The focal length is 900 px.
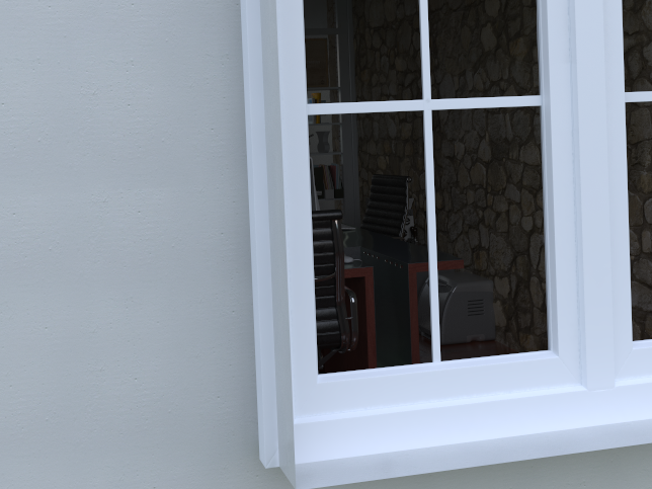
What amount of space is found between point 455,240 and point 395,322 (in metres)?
1.94

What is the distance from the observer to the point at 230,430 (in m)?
1.97

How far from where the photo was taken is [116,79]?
1.81m

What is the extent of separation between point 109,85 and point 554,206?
99 centimetres

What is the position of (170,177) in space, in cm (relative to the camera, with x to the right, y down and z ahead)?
(-33, -14, 187)

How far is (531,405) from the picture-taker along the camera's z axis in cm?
203

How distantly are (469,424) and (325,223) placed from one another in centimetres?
176

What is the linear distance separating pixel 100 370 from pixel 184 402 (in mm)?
193

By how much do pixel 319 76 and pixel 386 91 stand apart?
0.92m

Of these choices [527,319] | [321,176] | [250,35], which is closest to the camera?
[250,35]

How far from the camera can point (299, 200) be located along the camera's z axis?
1833 millimetres

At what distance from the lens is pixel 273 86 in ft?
5.54

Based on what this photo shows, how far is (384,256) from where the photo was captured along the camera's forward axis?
4.34 meters

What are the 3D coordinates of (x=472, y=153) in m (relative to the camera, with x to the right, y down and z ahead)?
(0.92, -0.58, 5.74)

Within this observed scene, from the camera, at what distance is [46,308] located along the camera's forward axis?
1.82 meters

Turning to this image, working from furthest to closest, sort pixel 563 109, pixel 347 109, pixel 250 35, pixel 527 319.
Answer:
pixel 527 319 → pixel 563 109 → pixel 347 109 → pixel 250 35

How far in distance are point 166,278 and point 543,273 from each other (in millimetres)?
3526

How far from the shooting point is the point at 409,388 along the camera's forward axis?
1.95 meters

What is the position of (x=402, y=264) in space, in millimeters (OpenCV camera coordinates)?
(342, 88, 4126)

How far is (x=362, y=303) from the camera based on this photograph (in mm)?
4067

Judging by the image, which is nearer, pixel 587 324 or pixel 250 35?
pixel 250 35

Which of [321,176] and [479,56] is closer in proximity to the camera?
[479,56]

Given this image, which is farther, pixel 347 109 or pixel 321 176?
pixel 321 176
